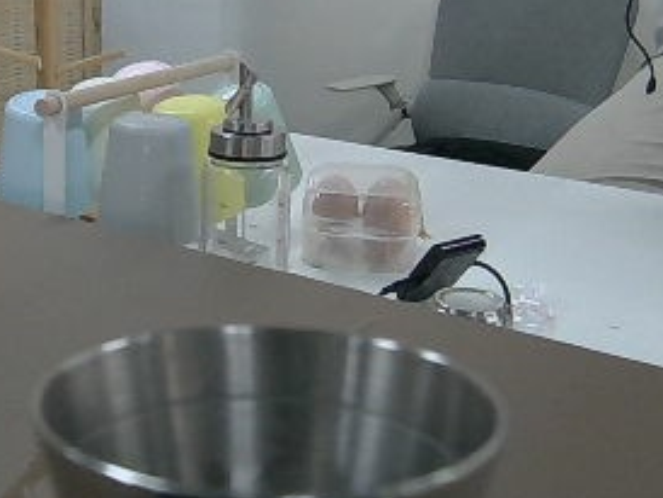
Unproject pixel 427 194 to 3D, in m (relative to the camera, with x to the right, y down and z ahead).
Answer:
(0.098, -0.057, 1.200)

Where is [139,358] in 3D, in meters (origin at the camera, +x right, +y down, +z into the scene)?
(-0.041, 0.024, 0.240)

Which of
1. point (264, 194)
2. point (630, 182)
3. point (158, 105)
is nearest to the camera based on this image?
point (264, 194)

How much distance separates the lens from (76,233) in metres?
0.70

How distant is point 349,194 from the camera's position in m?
1.00

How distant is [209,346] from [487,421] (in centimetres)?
6.7

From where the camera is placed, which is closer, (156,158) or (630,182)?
(156,158)

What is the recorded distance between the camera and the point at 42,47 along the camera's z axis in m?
1.08

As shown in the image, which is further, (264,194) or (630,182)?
(630,182)

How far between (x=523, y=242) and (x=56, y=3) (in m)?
0.50

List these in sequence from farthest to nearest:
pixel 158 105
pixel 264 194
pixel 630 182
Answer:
1. pixel 630 182
2. pixel 158 105
3. pixel 264 194

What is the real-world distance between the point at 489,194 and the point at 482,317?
46.7cm

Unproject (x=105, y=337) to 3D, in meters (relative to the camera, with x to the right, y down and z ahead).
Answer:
(-0.113, 0.045, 0.560)

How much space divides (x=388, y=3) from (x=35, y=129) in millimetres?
1891

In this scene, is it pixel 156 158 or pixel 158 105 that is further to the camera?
pixel 158 105

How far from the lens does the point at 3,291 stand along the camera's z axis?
60.7cm

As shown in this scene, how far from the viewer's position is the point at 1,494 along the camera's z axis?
0.42m

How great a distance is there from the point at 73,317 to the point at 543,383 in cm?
23.3

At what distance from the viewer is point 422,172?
1281mm

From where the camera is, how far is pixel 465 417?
264 millimetres

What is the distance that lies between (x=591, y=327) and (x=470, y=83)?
156.3 cm

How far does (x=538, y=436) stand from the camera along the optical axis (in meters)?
0.50

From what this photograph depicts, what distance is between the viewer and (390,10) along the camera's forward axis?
2578 mm
